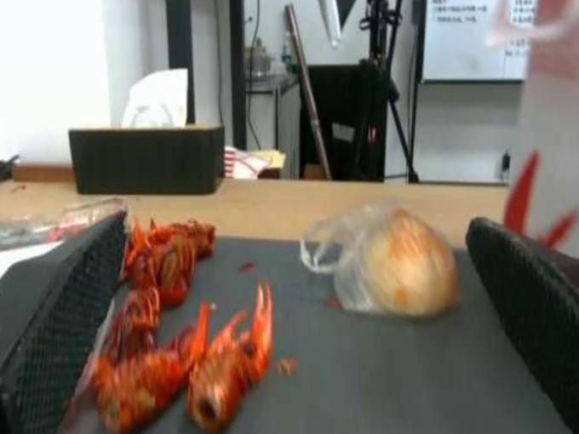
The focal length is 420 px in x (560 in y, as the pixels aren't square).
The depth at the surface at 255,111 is 173cm.
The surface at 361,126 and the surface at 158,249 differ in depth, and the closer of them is the surface at 158,249.
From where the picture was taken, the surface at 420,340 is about 31cm away.
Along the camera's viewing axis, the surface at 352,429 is 24cm out.
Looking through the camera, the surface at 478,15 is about 229cm away.
